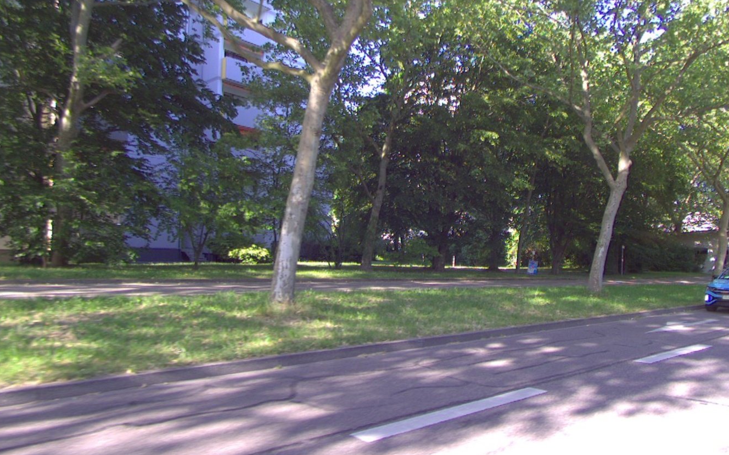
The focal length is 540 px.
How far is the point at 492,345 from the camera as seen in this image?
9566 mm

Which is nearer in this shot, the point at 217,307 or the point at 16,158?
the point at 217,307

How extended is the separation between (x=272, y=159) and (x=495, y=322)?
447 inches

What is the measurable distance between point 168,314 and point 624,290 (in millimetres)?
16796

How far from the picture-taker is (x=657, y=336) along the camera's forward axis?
11.3 meters

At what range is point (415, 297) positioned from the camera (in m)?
13.7

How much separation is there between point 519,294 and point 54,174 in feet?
46.7

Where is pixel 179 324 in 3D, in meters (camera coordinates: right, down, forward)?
(-3.04, 1.53, 8.83)

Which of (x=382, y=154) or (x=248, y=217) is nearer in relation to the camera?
(x=248, y=217)

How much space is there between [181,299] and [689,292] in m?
19.1

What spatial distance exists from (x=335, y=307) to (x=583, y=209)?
28.9 m

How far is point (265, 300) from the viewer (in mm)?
10256

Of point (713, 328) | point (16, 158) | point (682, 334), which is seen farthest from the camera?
point (16, 158)

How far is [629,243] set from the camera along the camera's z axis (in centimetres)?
4090

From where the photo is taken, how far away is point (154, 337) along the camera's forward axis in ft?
25.5

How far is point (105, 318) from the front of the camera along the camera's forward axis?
28.5 feet

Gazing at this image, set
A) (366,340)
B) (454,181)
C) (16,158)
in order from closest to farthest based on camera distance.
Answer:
(366,340)
(16,158)
(454,181)

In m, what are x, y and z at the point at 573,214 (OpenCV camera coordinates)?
(12.62, -0.73, 33.15)

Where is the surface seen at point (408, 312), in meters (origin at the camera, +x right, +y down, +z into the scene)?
(0.93, 1.76, 11.56)

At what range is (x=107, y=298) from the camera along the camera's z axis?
33.4ft

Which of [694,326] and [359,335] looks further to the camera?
[694,326]

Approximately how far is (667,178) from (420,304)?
25605mm

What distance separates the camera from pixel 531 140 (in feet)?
80.0
